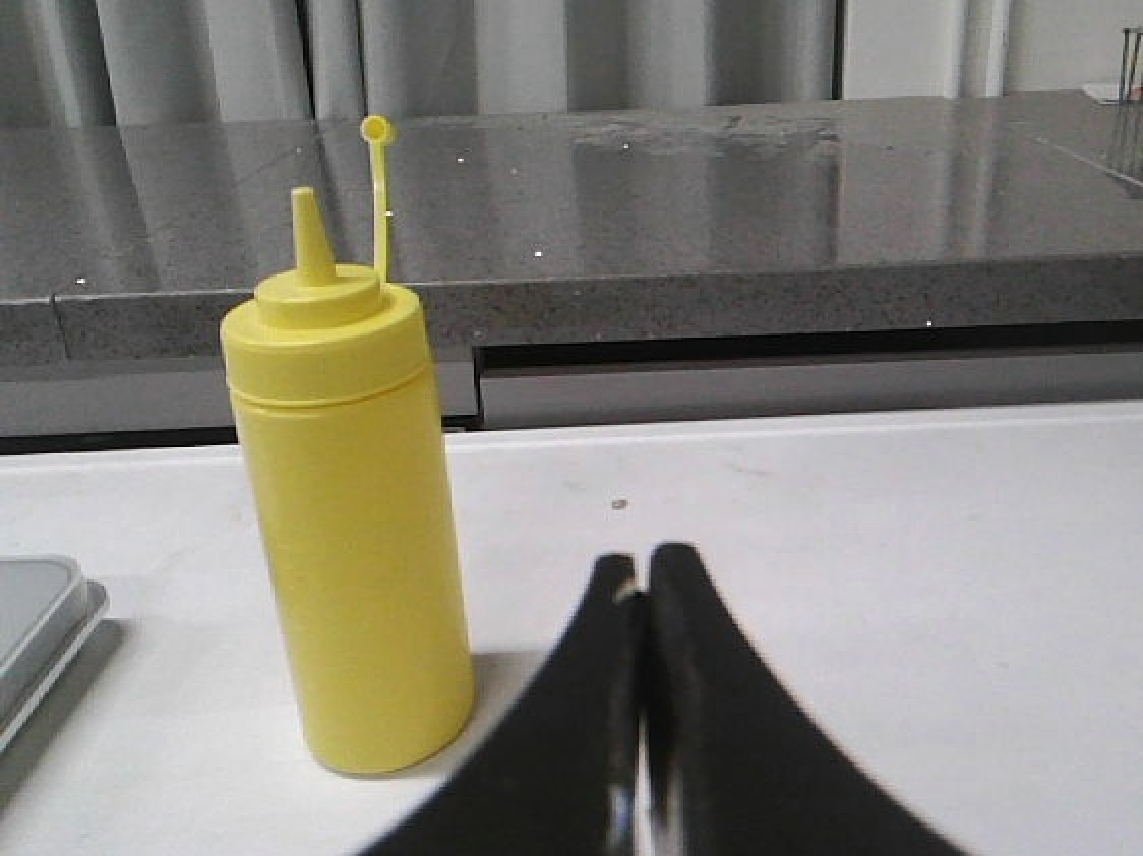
How wide is the bottle, for grasping purposes (inches)? around 2.3 in
Quick question, how long is the bottle (inches)? around 7.9 in
What's the z-distance of the bottle from the camera (inches)? around 11.7 in
